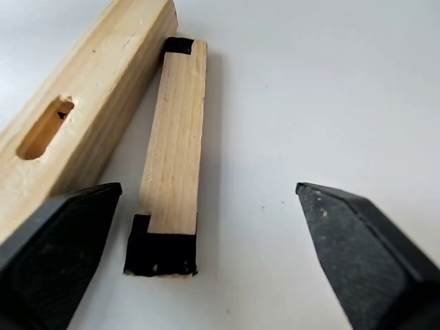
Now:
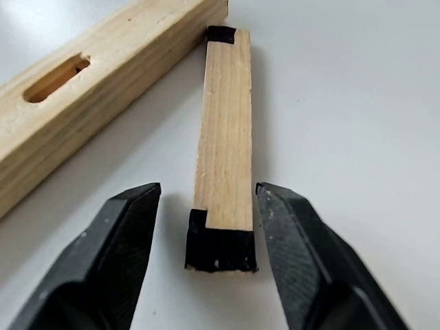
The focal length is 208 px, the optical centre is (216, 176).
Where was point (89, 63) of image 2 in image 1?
[72, 104]
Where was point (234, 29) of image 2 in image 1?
[192, 41]
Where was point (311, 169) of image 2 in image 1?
[301, 143]
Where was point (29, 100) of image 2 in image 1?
[25, 158]
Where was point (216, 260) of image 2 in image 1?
moved
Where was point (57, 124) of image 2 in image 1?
[67, 173]
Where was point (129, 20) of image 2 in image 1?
[94, 51]
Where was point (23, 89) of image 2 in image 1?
[14, 149]
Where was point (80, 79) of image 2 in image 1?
[72, 122]
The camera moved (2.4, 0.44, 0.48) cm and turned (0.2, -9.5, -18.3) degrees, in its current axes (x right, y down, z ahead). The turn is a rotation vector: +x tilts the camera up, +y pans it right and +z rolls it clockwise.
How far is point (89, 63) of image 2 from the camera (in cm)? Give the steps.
Match in image 1: (72, 104)
Lens distortion: small
With the camera's turn undone = (72, 104) rotated by (-0.2, 9.5, 18.3) degrees = (144, 78)
Parallax in x = 144 - 89 = 55 px
Pixels from centre = 144 - 216 = -72 px
Depth = (focal length * move right - pixels from centre * move ahead) / parallax = (208 * 2.4 - (-72) * 0.48) / 55 = (499.2 - (-34.56)) / 55 = 533.76 / 55 = 9.7 cm
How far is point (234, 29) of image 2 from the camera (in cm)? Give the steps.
Match in image 1: (192, 41)
Lens distortion: small
With the camera's turn undone = (192, 41) rotated by (-0.2, 9.5, 18.3) degrees = (270, 45)
Parallax in x = 270 - 234 = 36 px
Pixels from centre = 270 - 216 = 54 px
Depth = (focal length * move right - pixels from centre * move ahead) / parallax = (208 * 2.4 - 54 * 0.48) / 36 = (499.2 - 25.92) / 36 = 473.28 / 36 = 13.1 cm
